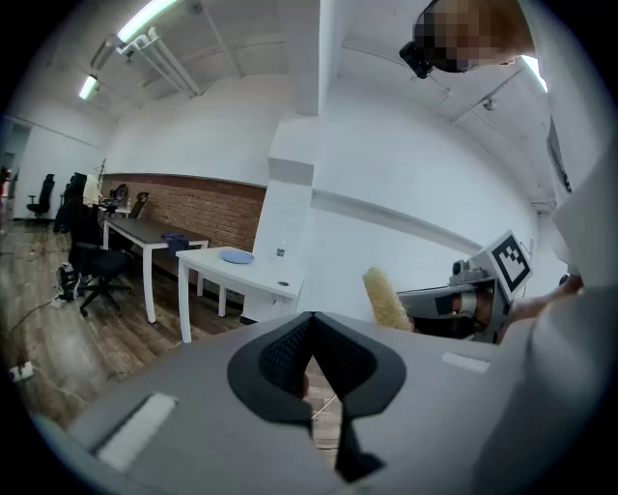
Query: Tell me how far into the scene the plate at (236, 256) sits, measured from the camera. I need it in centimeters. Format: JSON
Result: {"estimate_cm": 103.2}
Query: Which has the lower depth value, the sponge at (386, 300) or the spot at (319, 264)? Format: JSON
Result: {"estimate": "sponge at (386, 300)"}
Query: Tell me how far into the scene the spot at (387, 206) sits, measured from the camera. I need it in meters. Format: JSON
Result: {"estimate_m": 1.259}
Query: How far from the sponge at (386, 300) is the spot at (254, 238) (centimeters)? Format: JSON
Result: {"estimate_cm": 153.1}
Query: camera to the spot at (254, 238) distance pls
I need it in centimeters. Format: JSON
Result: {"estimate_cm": 150.1}
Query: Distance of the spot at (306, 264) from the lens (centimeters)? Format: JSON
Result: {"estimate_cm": 147.9}
